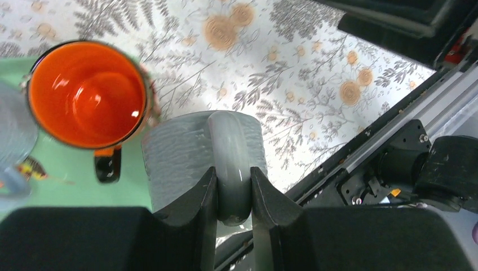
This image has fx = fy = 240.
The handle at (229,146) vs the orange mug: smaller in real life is the handle.
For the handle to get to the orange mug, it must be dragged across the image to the left.
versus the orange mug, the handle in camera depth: closer
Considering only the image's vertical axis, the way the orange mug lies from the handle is up.
